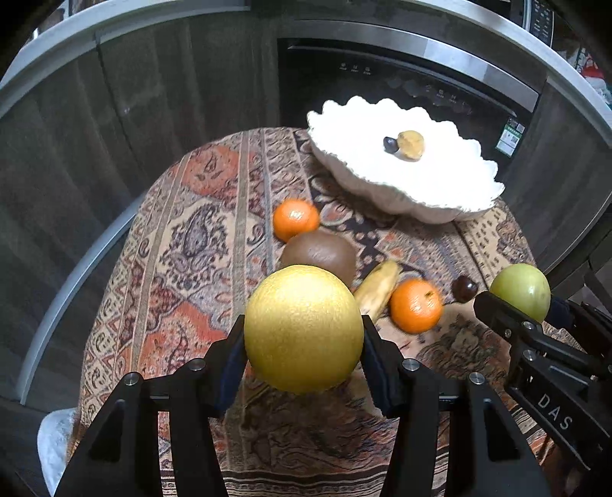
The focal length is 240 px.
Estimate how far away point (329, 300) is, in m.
0.09
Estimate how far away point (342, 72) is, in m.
0.40
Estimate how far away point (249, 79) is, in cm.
44.9
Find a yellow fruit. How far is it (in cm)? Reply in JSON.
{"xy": [304, 329], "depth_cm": 8.4}
